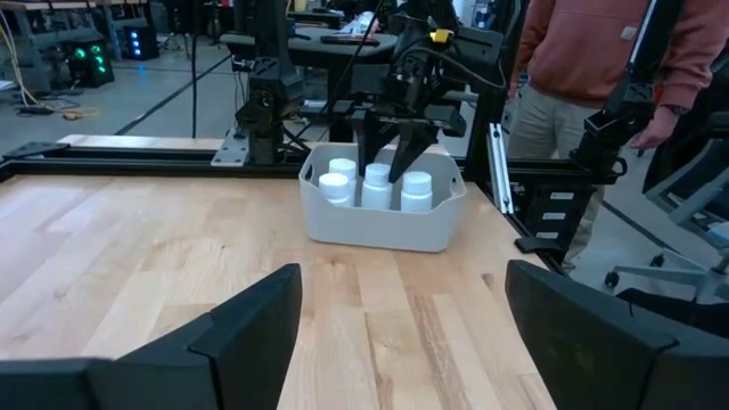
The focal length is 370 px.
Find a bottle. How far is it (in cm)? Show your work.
Position in the image: (416, 195)
Endpoints: (401, 191), (431, 191)
Span in pixels = 431 - 401 = 30 px
Real span ≈ 3.6 cm
Distance = focal length · real span / span in pixels = 370 · 3.6 / 30 = 44.4 cm
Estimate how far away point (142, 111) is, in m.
3.402
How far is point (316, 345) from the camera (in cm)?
31.7
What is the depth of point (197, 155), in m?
0.610
